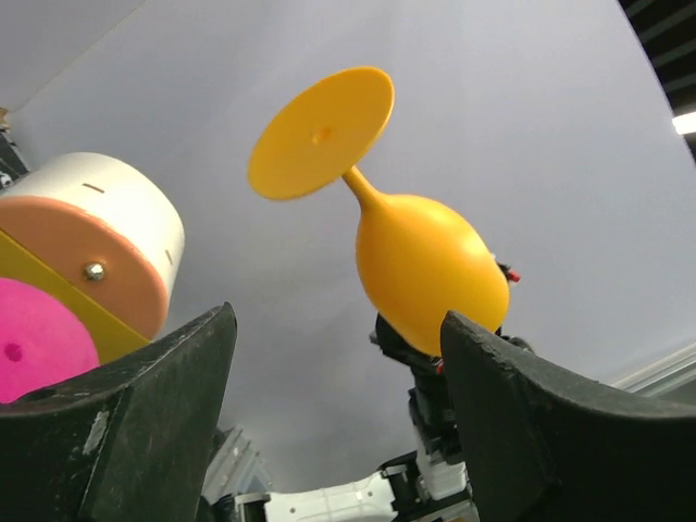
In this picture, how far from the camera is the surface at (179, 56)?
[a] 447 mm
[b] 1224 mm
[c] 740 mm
c
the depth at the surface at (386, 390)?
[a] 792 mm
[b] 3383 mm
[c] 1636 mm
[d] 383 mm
a
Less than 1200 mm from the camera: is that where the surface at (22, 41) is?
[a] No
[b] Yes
b
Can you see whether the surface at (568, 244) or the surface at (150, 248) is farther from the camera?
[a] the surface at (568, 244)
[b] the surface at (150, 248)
a
